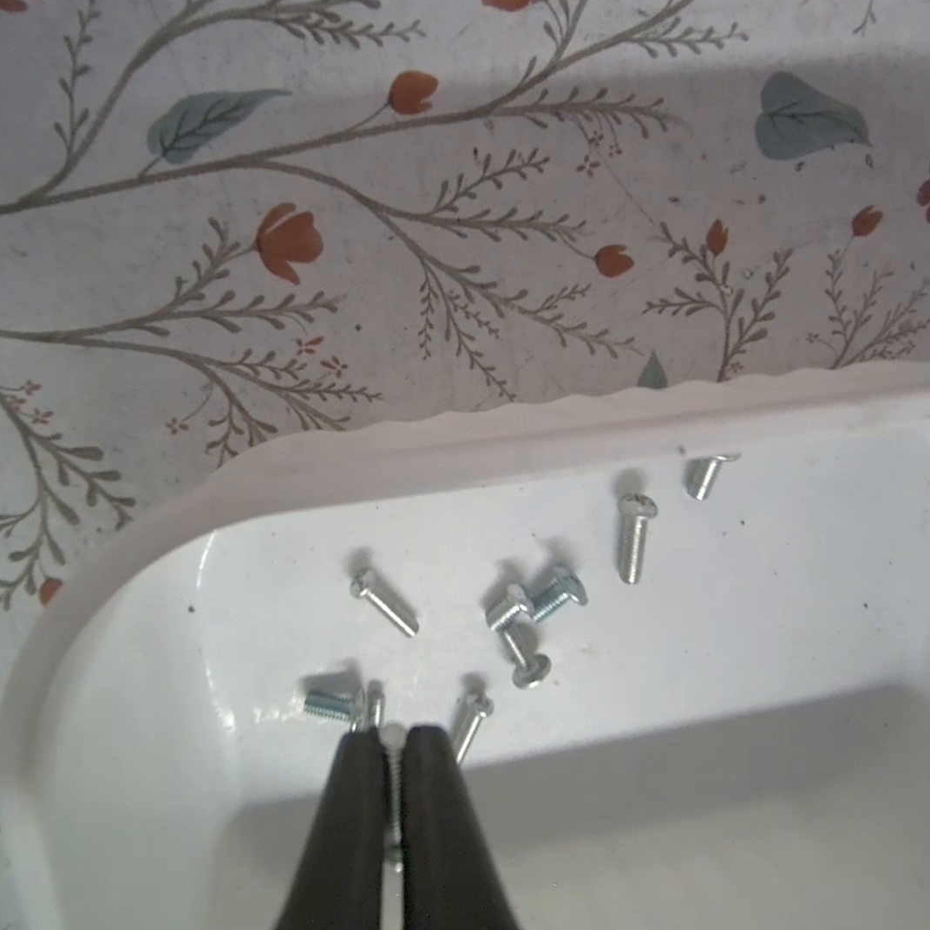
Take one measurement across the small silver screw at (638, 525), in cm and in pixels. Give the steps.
Physical span ≈ 2.3 cm
Edge pixels: (638, 494), (638, 581)
Span in pixels = 581 − 494 = 87 px
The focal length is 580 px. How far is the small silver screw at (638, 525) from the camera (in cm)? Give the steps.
Distance = focal length × physical span ÷ span in pixels = 580 × 2.3 ÷ 87 = 15.3 cm
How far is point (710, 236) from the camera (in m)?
0.149
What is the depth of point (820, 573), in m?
0.168
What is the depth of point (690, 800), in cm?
17.9
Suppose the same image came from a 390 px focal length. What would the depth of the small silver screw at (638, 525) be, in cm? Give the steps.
Distance = focal length × physical span ÷ span in pixels = 390 × 2.3 ÷ 87 = 10.3 cm
